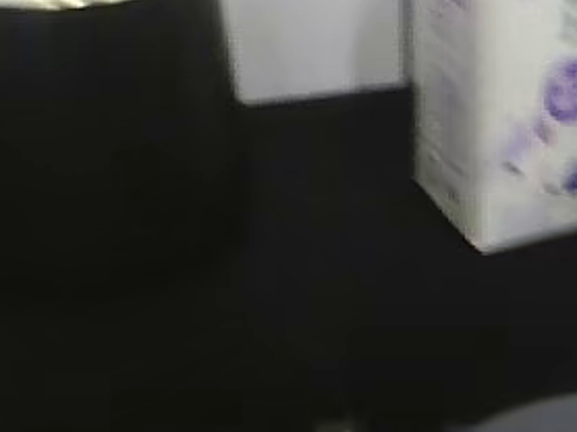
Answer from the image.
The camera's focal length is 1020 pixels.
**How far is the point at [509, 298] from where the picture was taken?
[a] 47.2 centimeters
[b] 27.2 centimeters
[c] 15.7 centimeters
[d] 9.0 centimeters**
b

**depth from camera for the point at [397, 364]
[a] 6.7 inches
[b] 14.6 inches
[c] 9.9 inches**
c

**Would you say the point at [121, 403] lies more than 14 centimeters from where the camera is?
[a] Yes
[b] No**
a

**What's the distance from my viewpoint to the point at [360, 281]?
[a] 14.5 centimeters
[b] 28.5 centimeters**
b

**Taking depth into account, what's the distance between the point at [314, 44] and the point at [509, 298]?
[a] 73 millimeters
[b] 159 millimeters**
b

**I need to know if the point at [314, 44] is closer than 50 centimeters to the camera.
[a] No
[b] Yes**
b

